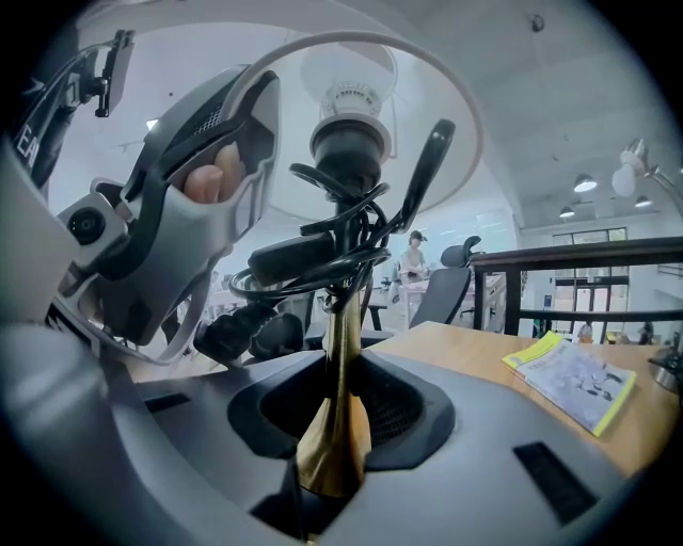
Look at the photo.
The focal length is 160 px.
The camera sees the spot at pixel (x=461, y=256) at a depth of 70.9 centimeters.
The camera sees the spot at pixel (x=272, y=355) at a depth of 101.3 centimeters.
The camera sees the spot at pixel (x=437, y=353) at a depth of 37.1 centimeters.
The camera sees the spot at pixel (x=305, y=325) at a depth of 102.4 centimeters.
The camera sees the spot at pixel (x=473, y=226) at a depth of 384.2 centimeters.
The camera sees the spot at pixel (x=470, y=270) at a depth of 58.0 centimeters.
